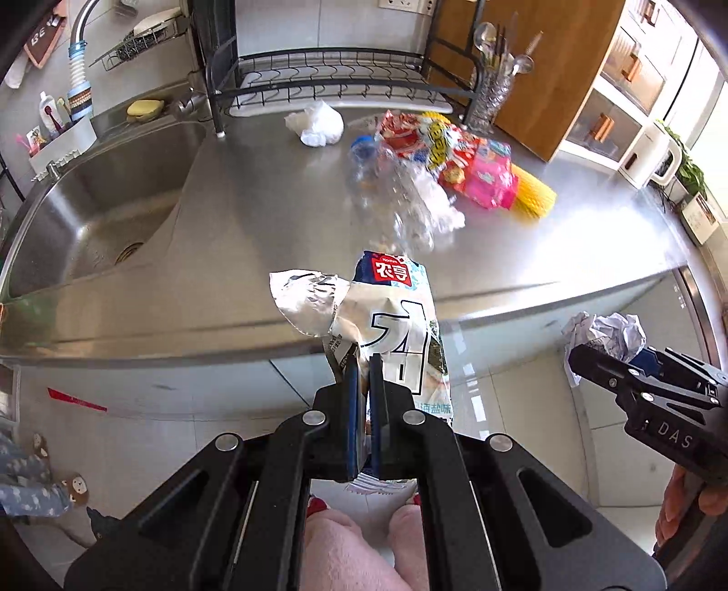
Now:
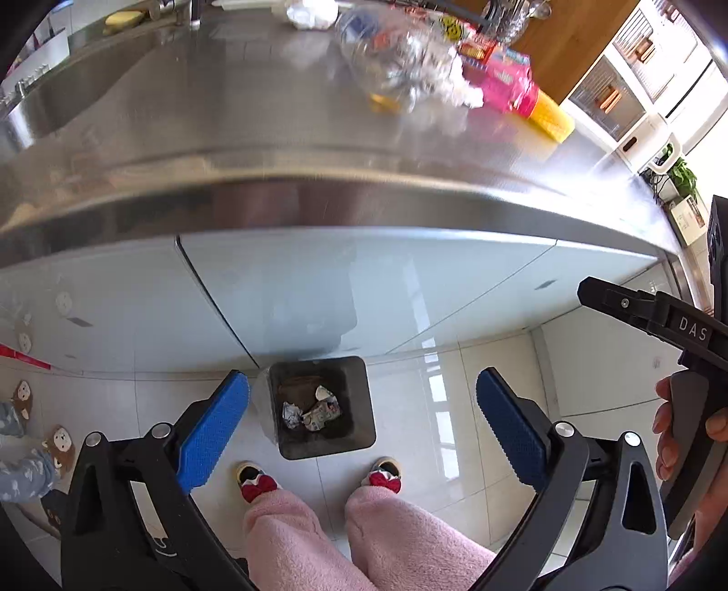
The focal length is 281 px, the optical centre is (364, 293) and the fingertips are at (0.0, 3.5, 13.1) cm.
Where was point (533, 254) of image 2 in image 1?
[532, 316]
